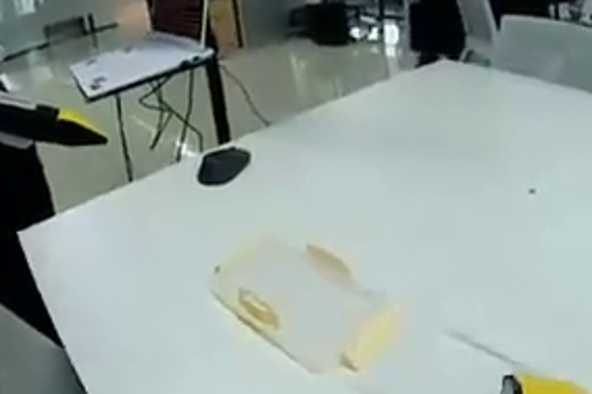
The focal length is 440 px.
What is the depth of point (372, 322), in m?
0.39
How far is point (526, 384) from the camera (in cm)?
8.1
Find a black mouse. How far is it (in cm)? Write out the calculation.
Position in the image: (224, 165)
Edges: (197, 175), (251, 154)
Size in the image = sqrt((251 - 197)**2 + (175 - 154)**2) = 58 px
Real size ~ 9.8 cm
Distance from the camera = focal length * real size / size in the image = 440 * 9.8 / 58 = 74.3 cm
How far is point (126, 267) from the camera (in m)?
0.51
